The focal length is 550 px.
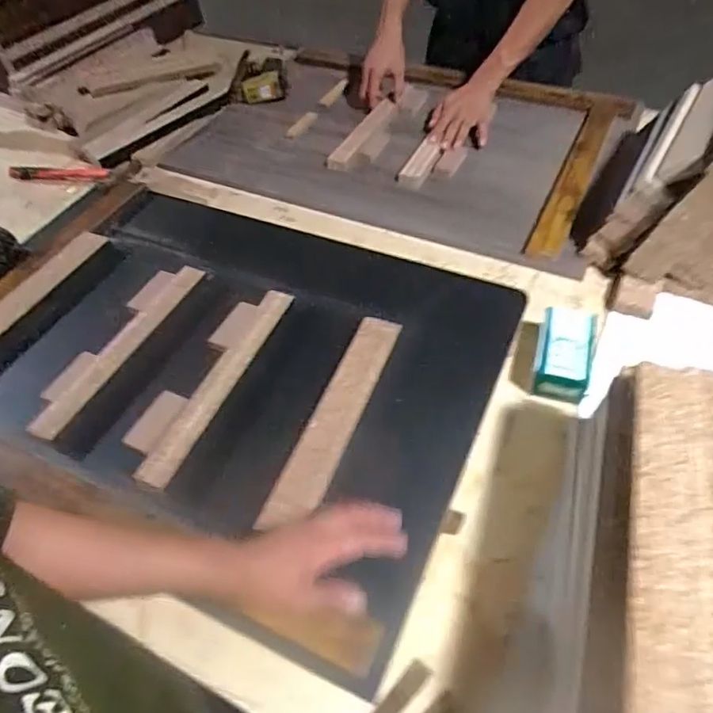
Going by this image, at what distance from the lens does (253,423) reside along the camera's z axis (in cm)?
63.9

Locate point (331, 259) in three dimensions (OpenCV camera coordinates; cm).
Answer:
(-3.8, -14.9, 84.3)

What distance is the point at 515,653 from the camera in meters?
0.500

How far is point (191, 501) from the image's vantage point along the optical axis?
0.594 meters

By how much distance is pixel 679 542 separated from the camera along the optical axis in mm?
382

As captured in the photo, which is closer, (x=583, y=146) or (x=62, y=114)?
(x=583, y=146)

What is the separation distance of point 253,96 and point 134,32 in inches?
14.08

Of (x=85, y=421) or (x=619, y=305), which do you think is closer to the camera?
(x=85, y=421)

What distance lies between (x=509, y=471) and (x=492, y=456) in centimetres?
2.6

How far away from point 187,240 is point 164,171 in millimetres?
234

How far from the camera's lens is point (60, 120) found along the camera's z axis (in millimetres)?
1160

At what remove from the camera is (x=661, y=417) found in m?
0.446

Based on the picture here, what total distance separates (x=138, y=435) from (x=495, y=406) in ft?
1.393

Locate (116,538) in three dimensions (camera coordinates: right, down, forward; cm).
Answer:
(-19.1, 14.4, 43.6)

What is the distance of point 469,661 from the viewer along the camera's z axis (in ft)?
1.649

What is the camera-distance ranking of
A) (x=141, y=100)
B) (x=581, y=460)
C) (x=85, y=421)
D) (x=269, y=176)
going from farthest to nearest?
(x=141, y=100) → (x=269, y=176) → (x=85, y=421) → (x=581, y=460)

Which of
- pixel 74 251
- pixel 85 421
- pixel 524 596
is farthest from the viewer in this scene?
pixel 74 251

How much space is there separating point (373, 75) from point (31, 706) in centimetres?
110.9

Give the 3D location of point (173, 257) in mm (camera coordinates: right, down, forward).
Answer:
(-287, -156, 861)

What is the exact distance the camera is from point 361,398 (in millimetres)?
653

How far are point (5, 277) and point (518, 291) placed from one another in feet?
2.486

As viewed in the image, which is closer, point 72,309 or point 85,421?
point 85,421

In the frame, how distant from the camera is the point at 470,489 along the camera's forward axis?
0.610m
